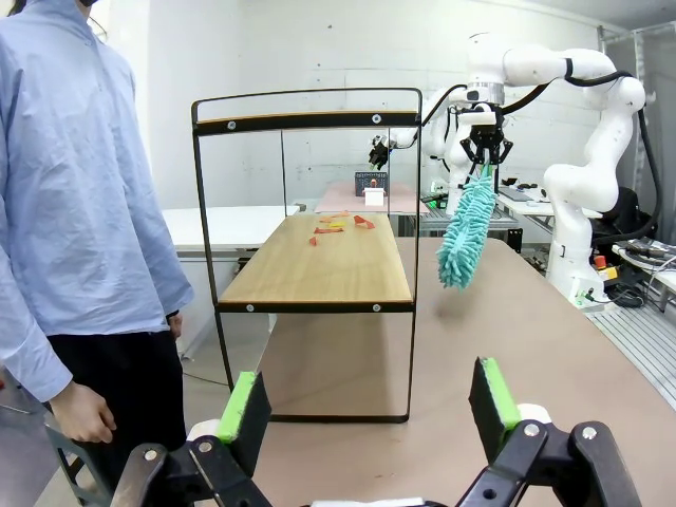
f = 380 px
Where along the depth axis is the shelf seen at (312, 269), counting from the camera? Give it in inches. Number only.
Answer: 18.0
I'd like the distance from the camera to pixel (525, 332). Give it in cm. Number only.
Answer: 60.7
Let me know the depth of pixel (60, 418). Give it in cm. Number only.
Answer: 38.8
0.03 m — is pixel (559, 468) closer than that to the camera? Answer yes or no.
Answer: no
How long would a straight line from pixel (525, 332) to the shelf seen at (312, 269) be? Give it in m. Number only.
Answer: 0.405
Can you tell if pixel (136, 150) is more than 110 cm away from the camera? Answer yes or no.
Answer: no
